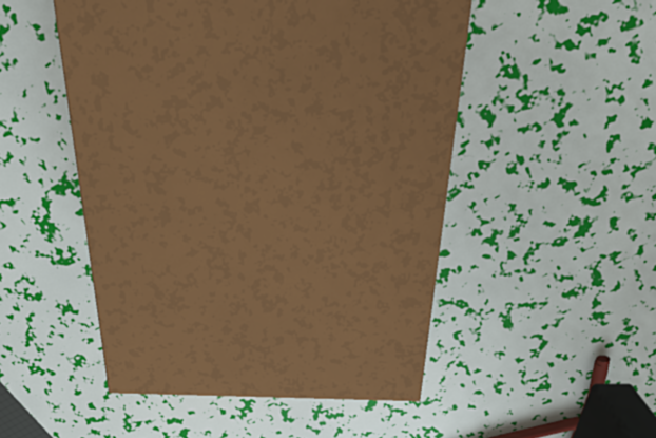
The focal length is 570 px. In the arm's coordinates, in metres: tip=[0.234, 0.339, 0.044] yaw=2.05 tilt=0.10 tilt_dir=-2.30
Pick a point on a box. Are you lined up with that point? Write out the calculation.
Box: at (264, 188)
Where the gripper would land: (285, 232)
Gap right in the picture ~ -0.006 m
Gap up in the picture ~ 0.014 m
Picture right, in the arm's axes = (cos(yaw), sin(yaw)) = (cos(2.05), sin(2.05)) = (-0.461, 0.887)
Picture up, in the arm's axes = (-sin(yaw), cos(yaw)) = (-0.887, -0.461)
Move = gap right * picture right + gap up * picture up = -0.006 * (-0.461, 0.887) + 0.014 * (-0.887, -0.461) = (-0.010, -0.012) m
New position = tip + move = (0.234, 0.339) + (-0.010, -0.012) = (0.224, 0.327) m
Distance to move = sqrt((-0.010)**2 + (-0.012)**2) = 0.016 m
Lined up (within 0.02 m)? 0.016 < 0.02, so yes
